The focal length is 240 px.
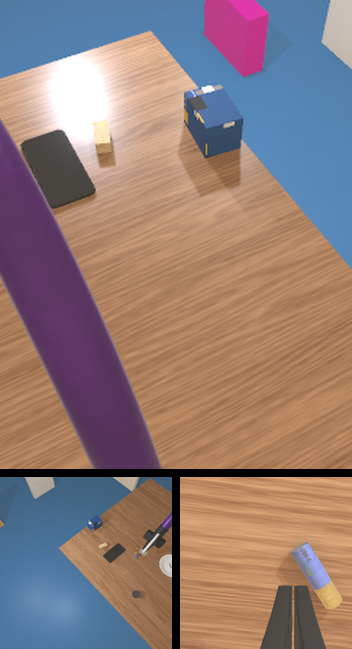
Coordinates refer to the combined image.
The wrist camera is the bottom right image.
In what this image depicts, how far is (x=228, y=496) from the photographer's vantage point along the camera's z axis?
164mm

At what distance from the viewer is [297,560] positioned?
0.160 m

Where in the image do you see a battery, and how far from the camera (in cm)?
(316,575), 15.9 cm

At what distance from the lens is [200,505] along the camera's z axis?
0.551 ft

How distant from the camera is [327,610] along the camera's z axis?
18.1cm

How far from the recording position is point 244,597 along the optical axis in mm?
184
